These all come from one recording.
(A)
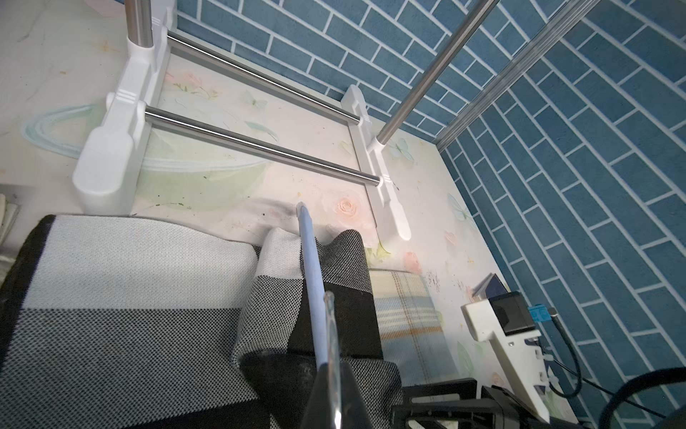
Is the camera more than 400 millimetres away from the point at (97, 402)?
No
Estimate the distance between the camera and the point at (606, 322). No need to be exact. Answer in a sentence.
The depth at the point at (606, 322) is 470 millimetres.
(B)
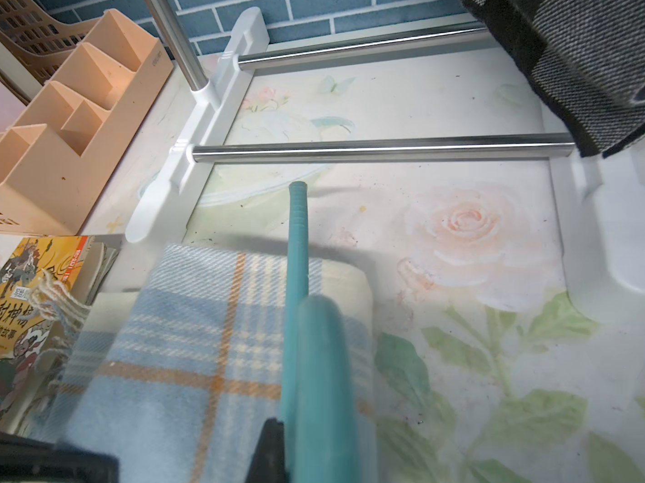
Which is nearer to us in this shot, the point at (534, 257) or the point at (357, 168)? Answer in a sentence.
Of the point at (534, 257) and the point at (357, 168), the shallower in depth is the point at (534, 257).
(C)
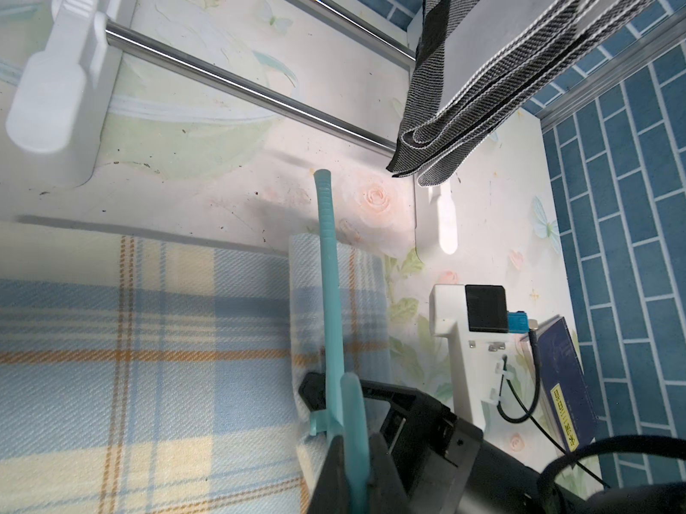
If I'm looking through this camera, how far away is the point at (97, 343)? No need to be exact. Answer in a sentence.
The point at (97, 343) sits 199 millimetres from the camera.
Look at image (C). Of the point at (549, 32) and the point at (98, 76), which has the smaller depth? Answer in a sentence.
From the camera's viewpoint, the closer of the point at (549, 32) and the point at (98, 76) is the point at (549, 32).
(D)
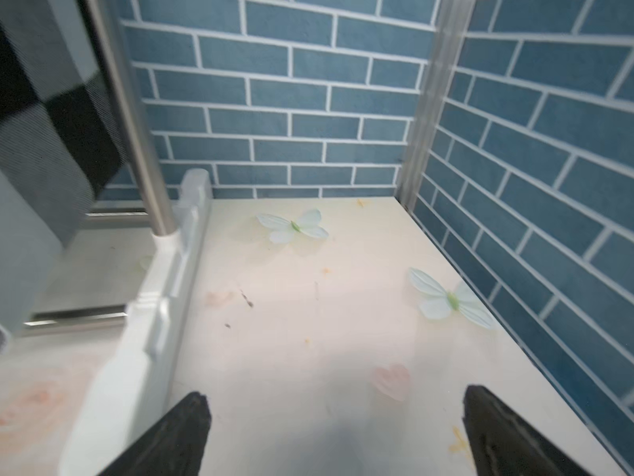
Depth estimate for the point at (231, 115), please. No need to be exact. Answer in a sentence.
From the look of it, the point at (231, 115) is 427 millimetres from the camera.
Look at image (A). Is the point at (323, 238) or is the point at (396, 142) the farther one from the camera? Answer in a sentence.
Between the point at (396, 142) and the point at (323, 238), the one that lies farther from the camera is the point at (396, 142).
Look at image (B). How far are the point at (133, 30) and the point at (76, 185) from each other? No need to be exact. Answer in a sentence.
The real-world distance between the point at (133, 30) and the point at (76, 185) is approximately 271 millimetres.
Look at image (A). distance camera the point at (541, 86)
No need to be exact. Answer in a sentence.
The camera sees the point at (541, 86) at a depth of 585 millimetres.
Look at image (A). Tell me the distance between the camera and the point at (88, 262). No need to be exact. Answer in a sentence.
The point at (88, 262) appears at a camera distance of 184 millimetres.
